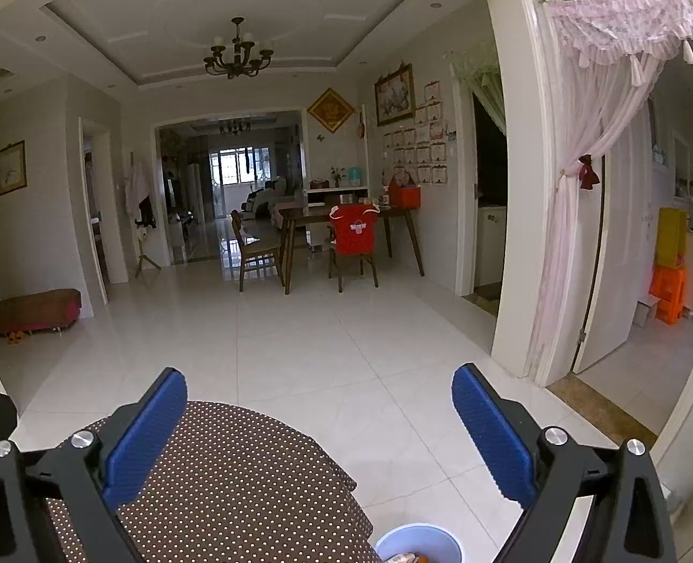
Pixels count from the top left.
Query: In this picture, how far from the camera is the surface at (106, 316)?
(A) 9 feet
(B) 5 feet
Result: A
Query: Does the camera see the surface at (450, 213) from a shorter distance than the white tiled floor @ (317, 341)?
(A) No
(B) Yes
Result: A
Query: Estimate the distance between the camera and the small pale-blue bin @ (446, 540).
(A) 2 feet
(B) 1 foot
Result: A
Query: Compared with the surface at (303, 195), is the surface at (572, 136) farther from the camera?
(A) Yes
(B) No
Result: B
Query: Tell me the distance between the surface at (303, 195) and the white tiled floor @ (317, 341).
(A) 4 feet
(B) 6 feet
(C) 10 feet
(D) 2 feet
Result: C
Query: Depth to the surface at (338, 83), please.
(A) 14 feet
(B) 23 feet
Result: A
